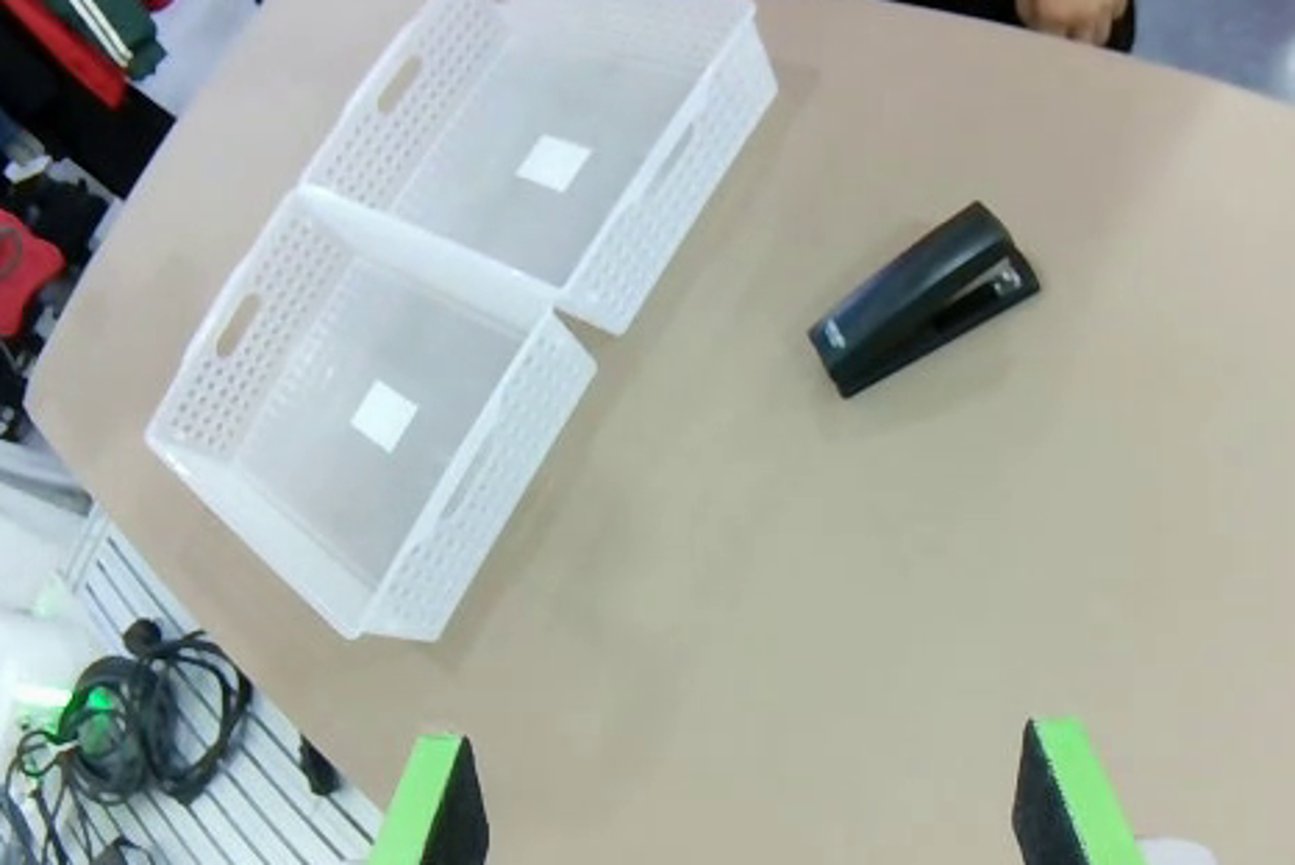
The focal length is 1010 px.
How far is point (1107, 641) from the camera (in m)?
0.435
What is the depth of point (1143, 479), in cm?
45.2
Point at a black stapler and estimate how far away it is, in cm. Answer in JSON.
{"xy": [960, 276], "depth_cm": 47.4}
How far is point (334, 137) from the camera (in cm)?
67.2
